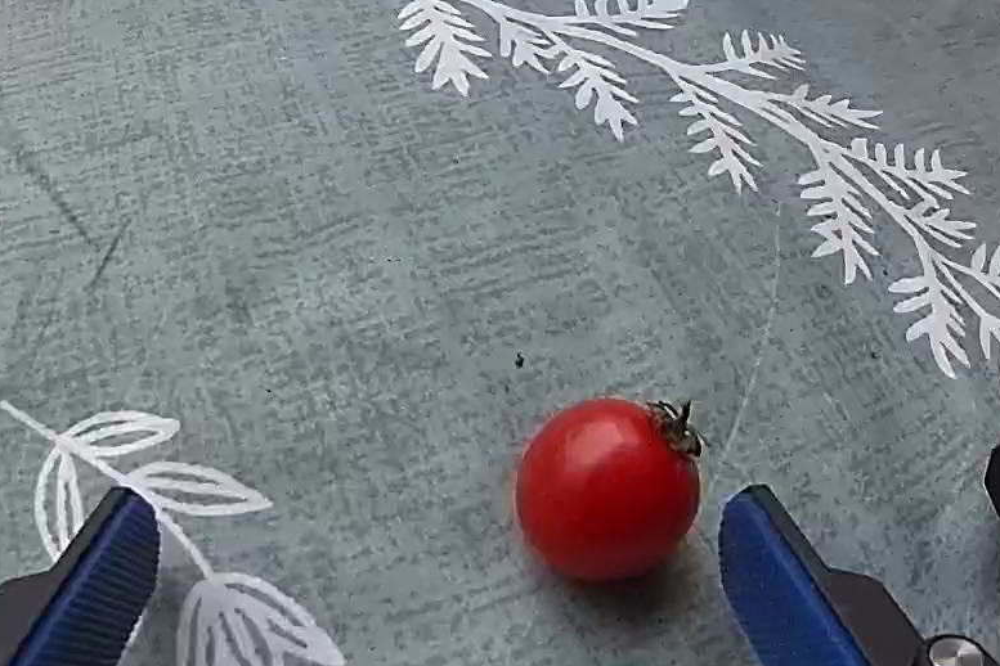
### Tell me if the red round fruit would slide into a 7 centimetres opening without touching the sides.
yes

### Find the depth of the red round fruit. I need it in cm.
approximately 11.2 centimetres

